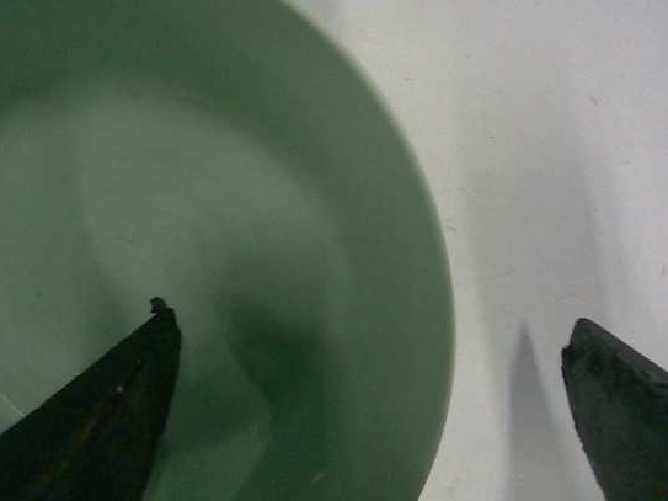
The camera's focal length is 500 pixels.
1. Find how much the green bowl at [172, 182] is above or below the end effector axis, per the wrist camera. Answer in a sentence.
The vertical component of the green bowl at [172, 182]'s offset from the gripper axis, in the wrist image, is 2.1 cm up.
2. How far does the hand need to go straight ahead to be even with the green bowl at [172, 182]? Answer in a sentence.
The gripper's remaining advance to be level with the green bowl at [172, 182] is 2.3 cm.
3. The green bowl at [172, 182], left or right of the fingertips, and how much? Answer in a sentence.
With respect to the gripper tips, the lateral displacement of the green bowl at [172, 182] is 4.5 cm to the left.
